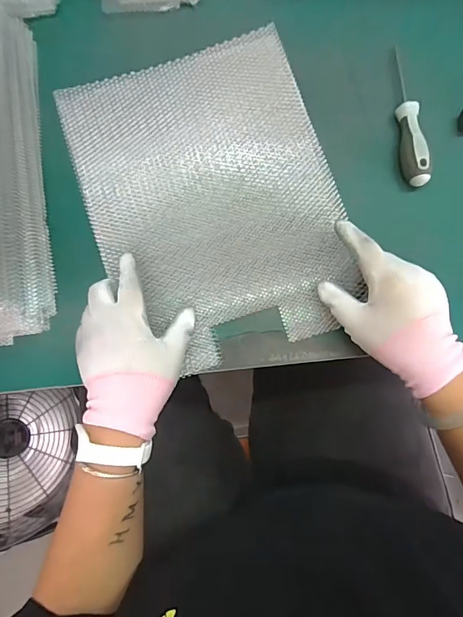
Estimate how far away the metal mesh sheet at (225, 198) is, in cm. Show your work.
Edge pixels: (207, 47), (298, 341)
Physical span parallel to the image plane ≈ 31.9 cm
Span in pixels = √((298 - 207)² + (341 - 47)²) = 308 px
Focal length ≈ 420 px
Distance = focal length · physical span / span in pixels = 420 · 31.9 / 308 = 43.5 cm
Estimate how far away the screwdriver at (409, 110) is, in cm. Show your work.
Edge pixels: (396, 46), (417, 189)
Physical span parallel to the image plane ≈ 14.9 cm
Span in pixels = √((417 - 396)² + (189 - 46)²) = 145 px
Distance = focal length · physical span / span in pixels = 420 · 14.9 / 145 = 43.2 cm
